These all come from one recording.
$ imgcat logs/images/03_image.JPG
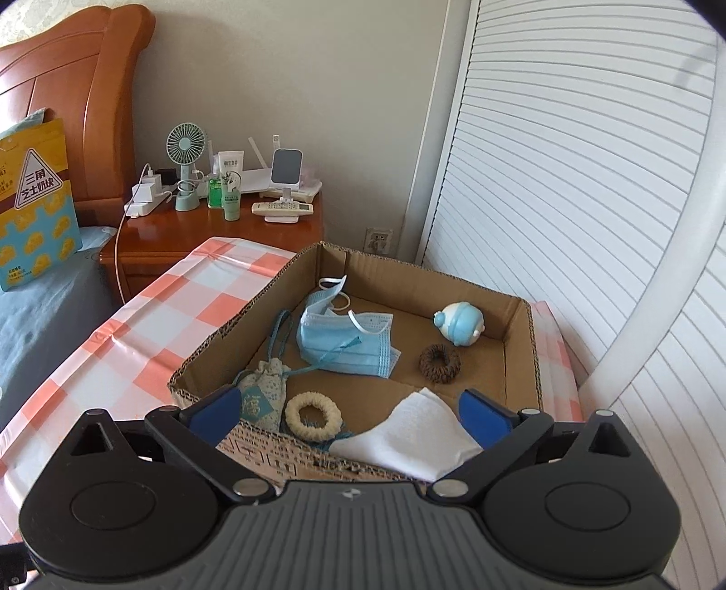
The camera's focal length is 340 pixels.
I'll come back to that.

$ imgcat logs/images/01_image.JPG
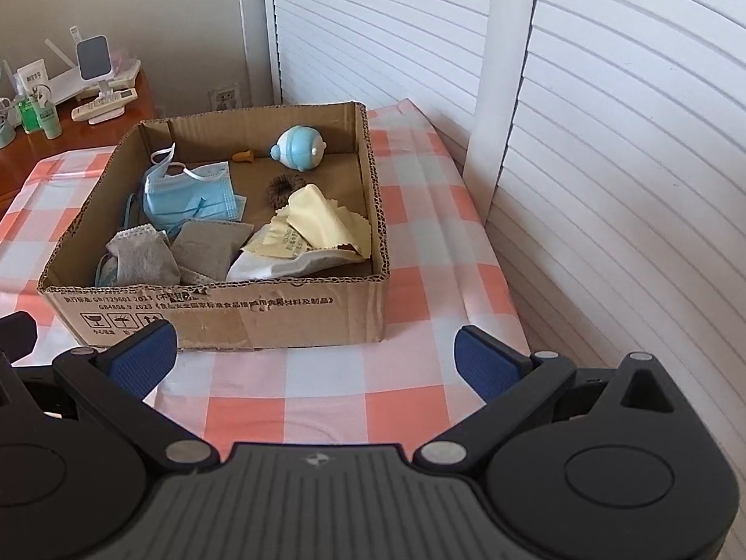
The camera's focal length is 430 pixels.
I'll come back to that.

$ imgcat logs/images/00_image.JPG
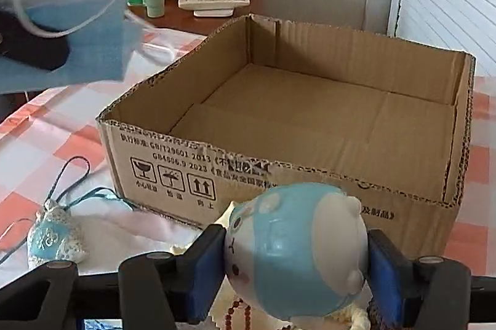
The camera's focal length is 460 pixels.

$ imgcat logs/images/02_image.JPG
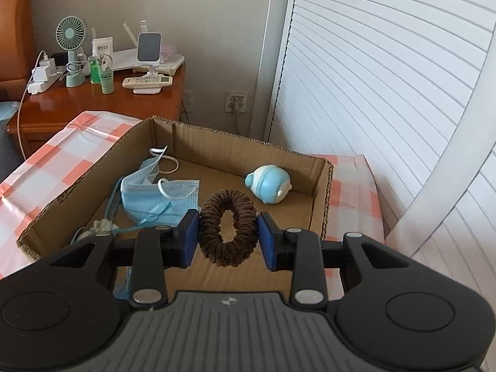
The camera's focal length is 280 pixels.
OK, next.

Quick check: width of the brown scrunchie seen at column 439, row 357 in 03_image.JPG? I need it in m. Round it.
I'd put it at 0.04 m.

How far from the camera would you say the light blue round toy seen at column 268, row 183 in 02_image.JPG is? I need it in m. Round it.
Approximately 0.32 m.

